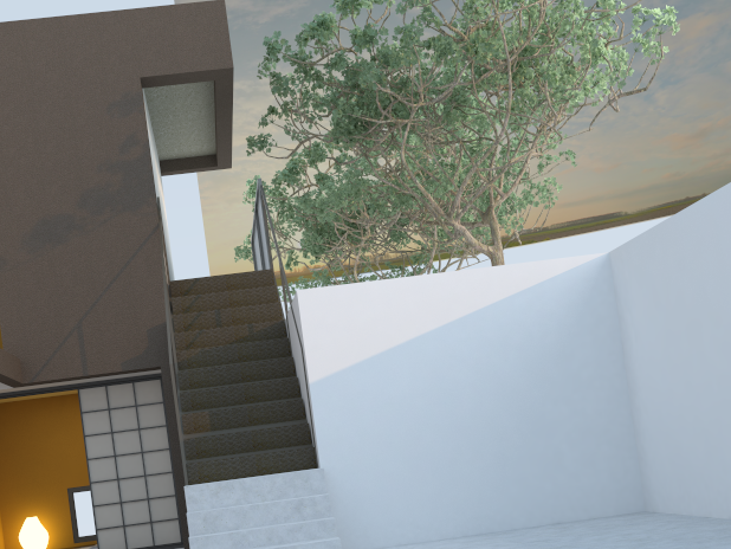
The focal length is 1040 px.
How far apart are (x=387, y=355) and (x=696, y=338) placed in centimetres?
247

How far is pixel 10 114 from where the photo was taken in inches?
433

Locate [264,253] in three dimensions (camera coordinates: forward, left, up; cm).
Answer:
(1266, 121, 24)

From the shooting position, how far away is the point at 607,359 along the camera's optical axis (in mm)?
9122

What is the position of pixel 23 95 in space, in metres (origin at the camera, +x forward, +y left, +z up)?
(11.04, 3.56, 1.85)

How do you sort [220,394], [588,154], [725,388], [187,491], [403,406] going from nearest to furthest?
[725,388] < [187,491] < [403,406] < [220,394] < [588,154]

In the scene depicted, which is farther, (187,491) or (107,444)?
(107,444)

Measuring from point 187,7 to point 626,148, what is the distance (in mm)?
13070

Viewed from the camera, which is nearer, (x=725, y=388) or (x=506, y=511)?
(x=725, y=388)

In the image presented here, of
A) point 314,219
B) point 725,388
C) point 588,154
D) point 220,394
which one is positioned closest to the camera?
point 725,388

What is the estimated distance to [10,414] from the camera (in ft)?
45.1

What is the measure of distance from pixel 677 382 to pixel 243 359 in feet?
13.4

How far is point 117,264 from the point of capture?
10.8 m

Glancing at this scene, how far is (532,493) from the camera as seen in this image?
882 centimetres

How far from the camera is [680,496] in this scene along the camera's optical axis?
8211 mm

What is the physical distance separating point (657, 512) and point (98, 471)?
592cm

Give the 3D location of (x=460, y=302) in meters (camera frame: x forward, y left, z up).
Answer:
(9.04, -0.81, -0.24)

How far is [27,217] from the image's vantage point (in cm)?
1081

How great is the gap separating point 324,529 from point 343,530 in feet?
1.96

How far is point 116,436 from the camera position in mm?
11265

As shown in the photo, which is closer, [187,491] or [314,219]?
[187,491]

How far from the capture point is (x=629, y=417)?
905cm

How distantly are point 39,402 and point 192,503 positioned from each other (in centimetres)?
631
